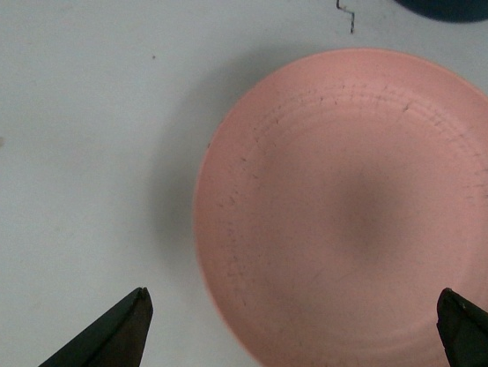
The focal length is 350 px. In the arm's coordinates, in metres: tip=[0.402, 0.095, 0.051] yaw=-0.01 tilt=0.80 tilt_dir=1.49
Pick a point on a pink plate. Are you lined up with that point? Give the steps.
Pink plate: at (371, 220)
Going straight down, the gripper lands at: (253, 302)
Gap right in the picture ≈ 0.075 m
Gap up in the picture ≈ 0.053 m
Picture right, in the arm's axes = (cos(yaw), sin(yaw)) = (cos(-0.01), sin(-0.01)) = (1.000, -0.010)
Picture up, in the arm's axes = (-sin(yaw), cos(yaw)) = (0.010, 1.000)
Move = gap right × picture right + gap up × picture up = 0.075 × (1.000, -0.010) + 0.053 × (0.010, 1.000) = (0.076, 0.052) m
Target = tip + move = (0.402, 0.095) + (0.076, 0.052) = (0.478, 0.147) m
Distance to move = √(0.076² + 0.052²) = 0.092 m
Lined up (within 0.02 m)? 0.092 ≥ 0.02, so no
